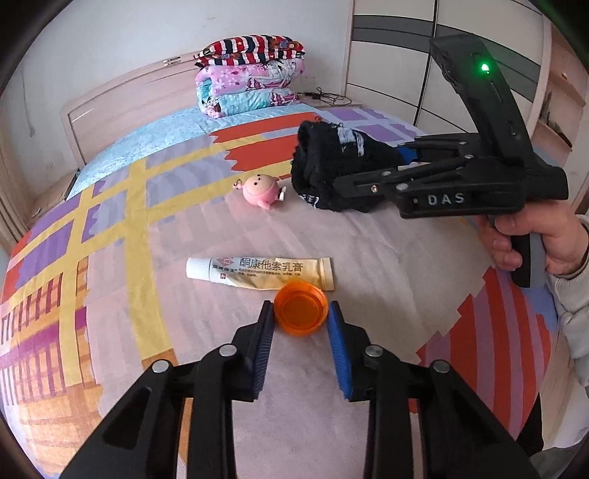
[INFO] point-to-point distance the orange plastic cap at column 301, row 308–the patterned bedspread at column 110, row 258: 16.8cm.
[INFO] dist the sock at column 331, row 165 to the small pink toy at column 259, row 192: 5.9cm.
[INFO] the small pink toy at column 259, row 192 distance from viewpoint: 17.1cm.
